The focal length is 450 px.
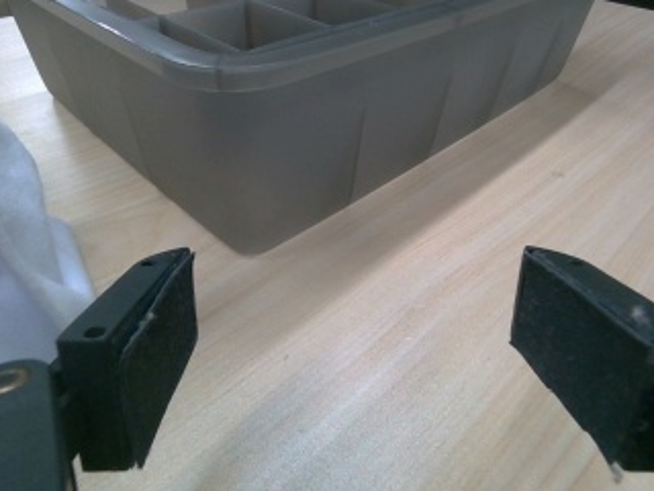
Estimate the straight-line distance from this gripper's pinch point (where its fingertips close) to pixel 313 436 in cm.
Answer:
5.0

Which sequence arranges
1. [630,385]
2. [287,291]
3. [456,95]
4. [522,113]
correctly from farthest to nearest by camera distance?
[522,113], [456,95], [287,291], [630,385]

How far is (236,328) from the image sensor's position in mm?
152

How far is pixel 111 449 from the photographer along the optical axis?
0.067 metres

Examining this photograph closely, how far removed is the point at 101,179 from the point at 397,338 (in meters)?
0.156

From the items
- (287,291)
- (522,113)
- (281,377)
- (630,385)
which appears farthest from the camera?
(522,113)

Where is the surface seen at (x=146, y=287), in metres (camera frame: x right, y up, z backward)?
(-0.033, -0.008, -0.079)

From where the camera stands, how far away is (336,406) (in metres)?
0.134

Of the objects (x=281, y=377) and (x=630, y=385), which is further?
(x=281, y=377)

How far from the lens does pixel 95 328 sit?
0.218 ft

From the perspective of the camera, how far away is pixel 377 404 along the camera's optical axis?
0.136 metres

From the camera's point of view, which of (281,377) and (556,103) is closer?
(281,377)

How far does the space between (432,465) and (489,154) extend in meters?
0.174

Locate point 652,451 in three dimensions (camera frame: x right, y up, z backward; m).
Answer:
(0.045, -0.029, -0.063)

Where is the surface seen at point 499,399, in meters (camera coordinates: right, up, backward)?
(0.054, -0.048, -0.139)

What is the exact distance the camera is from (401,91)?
0.177 m

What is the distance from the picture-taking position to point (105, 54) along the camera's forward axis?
0.532ft

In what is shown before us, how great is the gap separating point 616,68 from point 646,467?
0.378 metres

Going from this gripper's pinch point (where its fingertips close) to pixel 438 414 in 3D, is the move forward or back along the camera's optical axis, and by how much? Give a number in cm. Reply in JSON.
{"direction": "forward", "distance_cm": 2.1}

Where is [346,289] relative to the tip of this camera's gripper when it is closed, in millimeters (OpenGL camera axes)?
(2, -9, -55)

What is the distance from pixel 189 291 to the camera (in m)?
0.094

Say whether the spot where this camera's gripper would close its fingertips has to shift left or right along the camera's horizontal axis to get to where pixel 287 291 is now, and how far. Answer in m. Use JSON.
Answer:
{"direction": "left", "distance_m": 0.020}

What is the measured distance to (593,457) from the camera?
128mm

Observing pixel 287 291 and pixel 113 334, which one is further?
pixel 287 291

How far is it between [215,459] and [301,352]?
4.2 cm

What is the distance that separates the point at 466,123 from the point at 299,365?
169 millimetres

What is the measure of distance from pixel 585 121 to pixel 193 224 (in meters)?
0.246
